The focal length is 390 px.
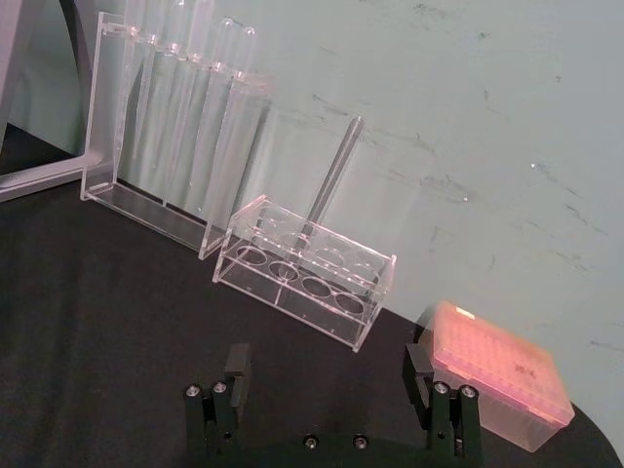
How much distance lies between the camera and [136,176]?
465 mm

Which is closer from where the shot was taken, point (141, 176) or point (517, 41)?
point (517, 41)

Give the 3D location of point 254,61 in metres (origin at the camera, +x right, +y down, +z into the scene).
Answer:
(-0.054, -0.171, 0.378)

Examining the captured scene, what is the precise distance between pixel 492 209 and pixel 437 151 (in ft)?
0.251

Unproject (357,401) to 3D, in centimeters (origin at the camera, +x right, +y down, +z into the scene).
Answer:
(3.9, 13.6, 31.1)

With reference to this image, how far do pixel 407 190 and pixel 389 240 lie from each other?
57 millimetres

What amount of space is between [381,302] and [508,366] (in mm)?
120

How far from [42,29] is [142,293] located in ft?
1.162

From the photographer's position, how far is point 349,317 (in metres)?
0.383

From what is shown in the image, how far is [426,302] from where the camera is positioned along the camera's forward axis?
41.8 centimetres

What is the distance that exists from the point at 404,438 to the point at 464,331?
112mm

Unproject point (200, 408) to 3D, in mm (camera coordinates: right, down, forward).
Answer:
(-38, 60, 133)

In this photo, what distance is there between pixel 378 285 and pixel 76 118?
1.356 feet

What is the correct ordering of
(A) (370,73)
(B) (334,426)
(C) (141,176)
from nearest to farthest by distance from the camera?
1. (B) (334,426)
2. (A) (370,73)
3. (C) (141,176)

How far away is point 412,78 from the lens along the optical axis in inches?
13.46

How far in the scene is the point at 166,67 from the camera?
394 mm

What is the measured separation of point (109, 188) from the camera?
1.409 feet

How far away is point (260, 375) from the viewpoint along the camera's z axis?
0.298m

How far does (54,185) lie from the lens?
1.324 feet

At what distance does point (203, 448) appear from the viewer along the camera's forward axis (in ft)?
0.397

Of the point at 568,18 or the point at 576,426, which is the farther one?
the point at 576,426

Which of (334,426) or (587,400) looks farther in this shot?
(587,400)

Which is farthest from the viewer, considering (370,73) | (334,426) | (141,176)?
(141,176)
